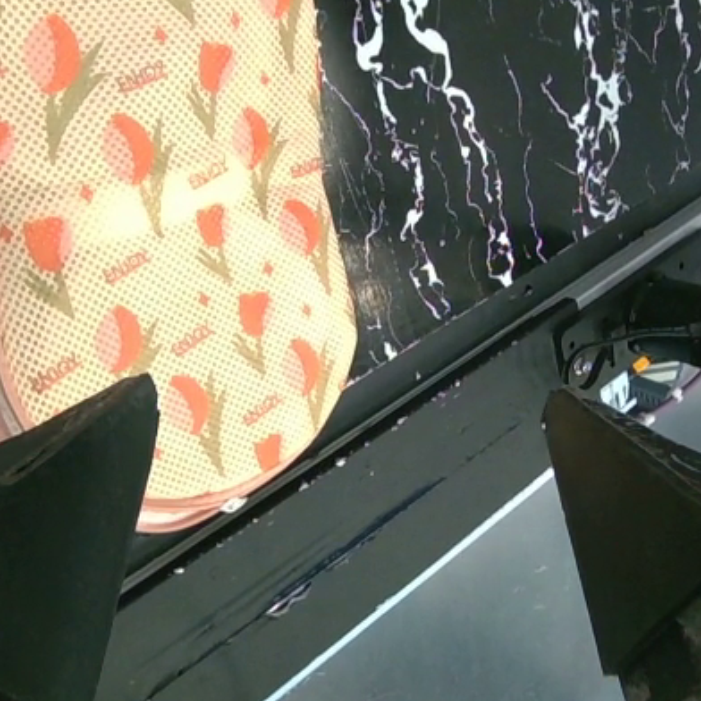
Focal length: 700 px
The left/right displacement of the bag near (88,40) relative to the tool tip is 11 cm left.
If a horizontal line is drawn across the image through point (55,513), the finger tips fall above it.
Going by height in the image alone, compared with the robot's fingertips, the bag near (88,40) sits higher.
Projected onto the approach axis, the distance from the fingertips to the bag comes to 18 cm.
